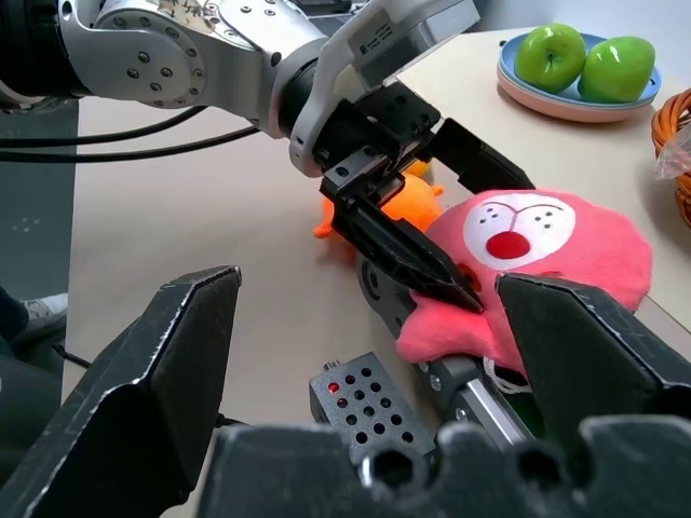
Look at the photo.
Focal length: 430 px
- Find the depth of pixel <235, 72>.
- 22.2cm
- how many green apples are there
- Two green apples.
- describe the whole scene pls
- A silver and black robot arm comes in from the upper left over a light-coloured table, with its gripper at a pink plush toy that has a white face patch and a red nose. An orange toy is behind the gripper, a grey box with rows of holes sits nearer the camera, and green apples sit in a blue and pink dish at the upper right. The camera's own dark gripper jaws fill the lower part of the view.
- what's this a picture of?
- A robot arm's black gripper is reaching over a table and holding a pink plush toy, seen from another gripper's camera.
